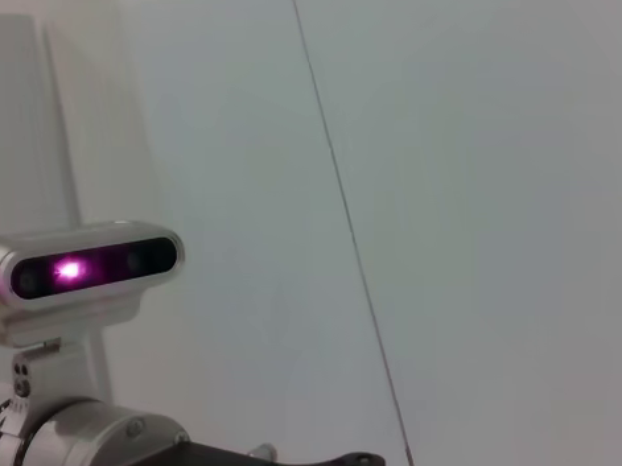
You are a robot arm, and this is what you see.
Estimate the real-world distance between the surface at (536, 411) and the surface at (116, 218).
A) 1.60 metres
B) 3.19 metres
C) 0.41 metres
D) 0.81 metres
D)
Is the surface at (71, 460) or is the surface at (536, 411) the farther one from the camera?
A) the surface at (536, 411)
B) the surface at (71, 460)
A)
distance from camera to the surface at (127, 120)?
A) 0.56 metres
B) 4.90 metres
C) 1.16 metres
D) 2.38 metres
C)
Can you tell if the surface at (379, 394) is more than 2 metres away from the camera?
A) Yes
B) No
B)
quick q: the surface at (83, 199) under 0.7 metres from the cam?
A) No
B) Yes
A)
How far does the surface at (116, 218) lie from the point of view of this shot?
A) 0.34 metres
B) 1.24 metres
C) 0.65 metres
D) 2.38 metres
B)
